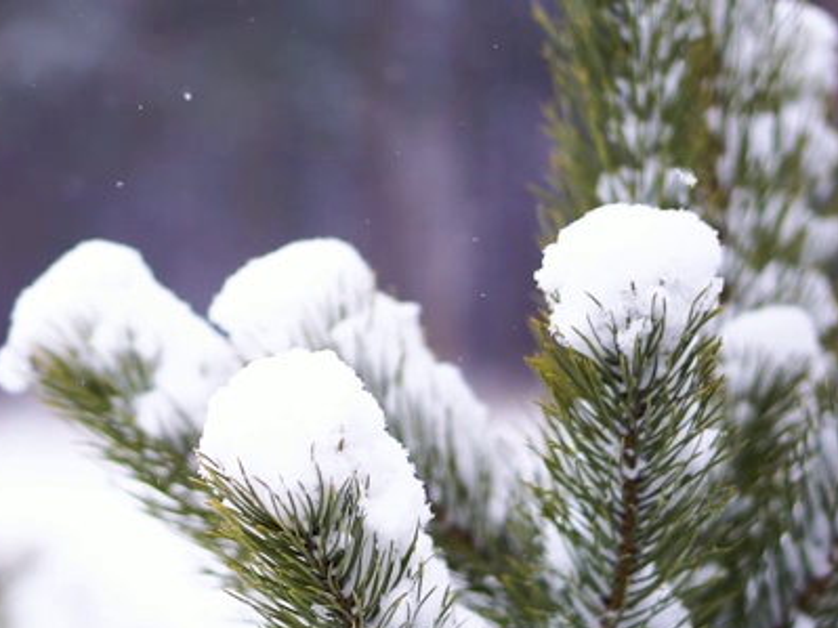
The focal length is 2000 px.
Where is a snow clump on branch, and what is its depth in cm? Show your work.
Position in the image: (116, 330)
Edges: (19, 295), (227, 377)
Apparent size = √((227 - 19)² + (377 - 295)²) = 224 px
True size ≈ 9.0 cm
Distance from the camera = focal length × true size / apparent size = 2000 × 9.0 / 224 = 80.4 cm
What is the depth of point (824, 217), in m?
0.939
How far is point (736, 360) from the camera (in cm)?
81.5
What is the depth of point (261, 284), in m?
0.795
